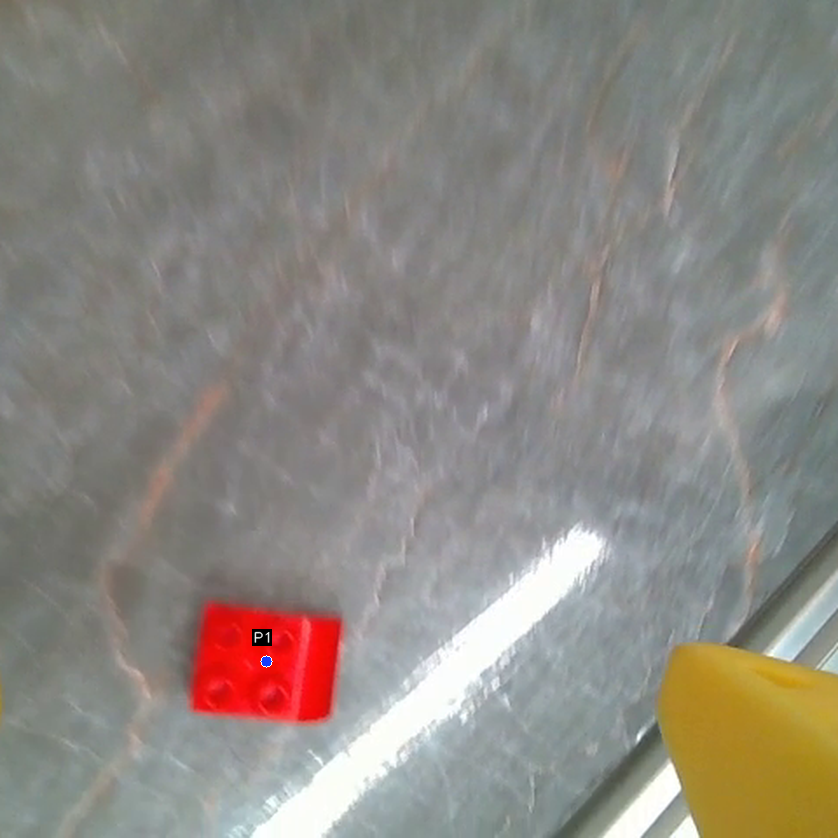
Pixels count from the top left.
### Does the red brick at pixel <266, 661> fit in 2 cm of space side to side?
No

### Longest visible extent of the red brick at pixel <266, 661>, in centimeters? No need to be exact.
Approximately 5 cm

